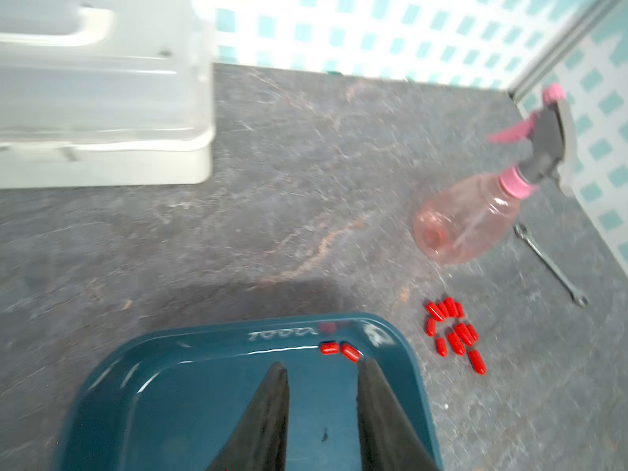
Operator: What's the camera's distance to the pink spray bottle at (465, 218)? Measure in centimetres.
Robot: Approximately 28.9 cm.
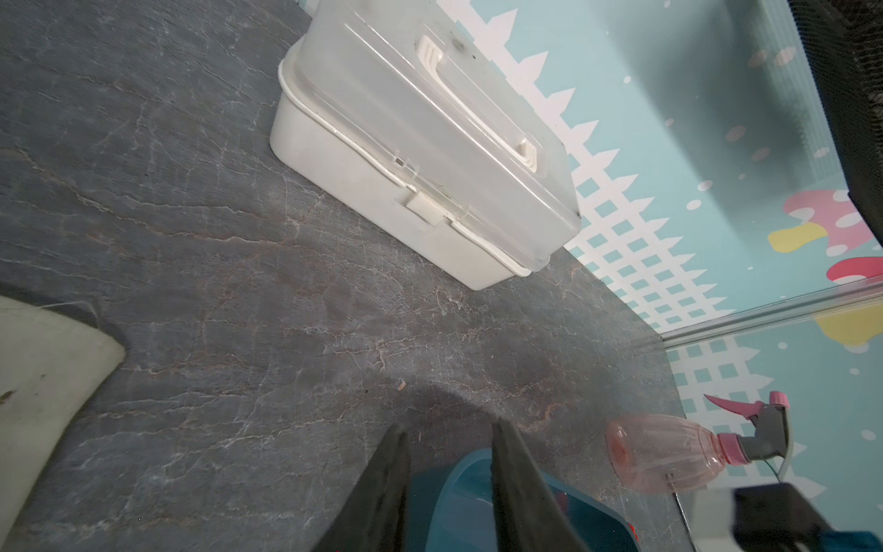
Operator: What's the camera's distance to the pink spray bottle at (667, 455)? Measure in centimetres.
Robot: Approximately 37.2 cm.
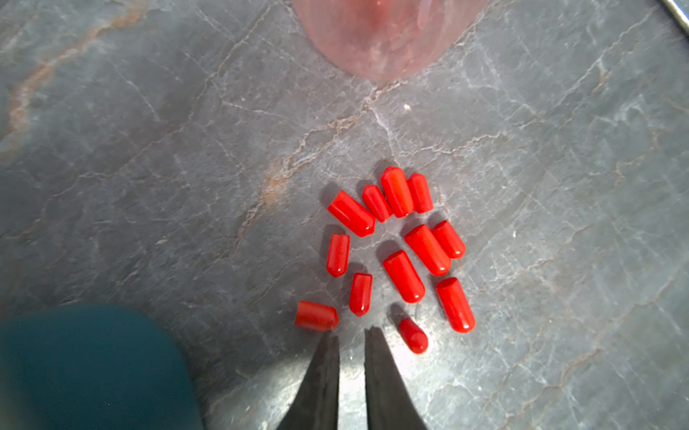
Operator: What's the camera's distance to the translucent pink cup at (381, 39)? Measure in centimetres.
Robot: Approximately 12.1 cm.
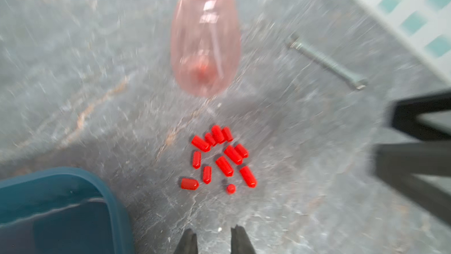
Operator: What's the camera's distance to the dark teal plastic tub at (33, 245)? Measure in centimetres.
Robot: Approximately 17.9 cm.
